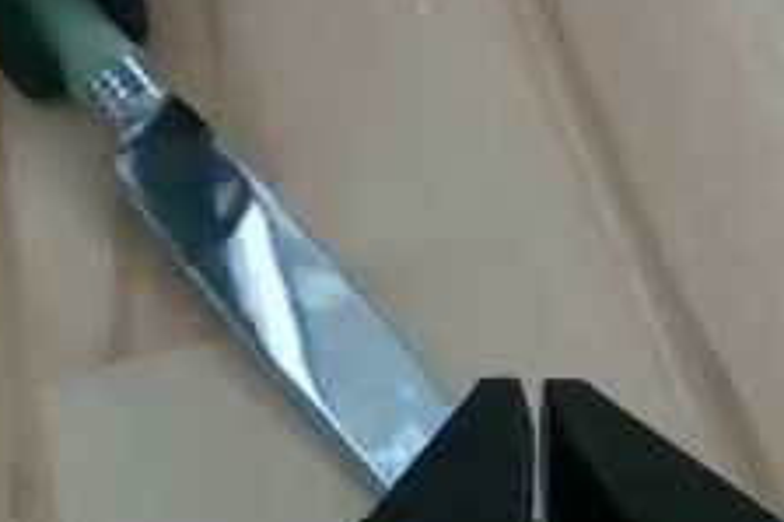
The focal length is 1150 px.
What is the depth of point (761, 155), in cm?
19.6
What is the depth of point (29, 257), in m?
0.19
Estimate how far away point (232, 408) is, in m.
0.18
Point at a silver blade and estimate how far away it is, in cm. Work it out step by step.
Pixel: (267, 275)
Edge pixels: (215, 308), (299, 233)
Size in pixels = √((299 - 215)² + (308 - 233)²) = 113 px
Physical size ≈ 1.8 cm
Distance = focal length · physical size / size in pixels = 1150 · 1.8 / 113 = 18.3 cm
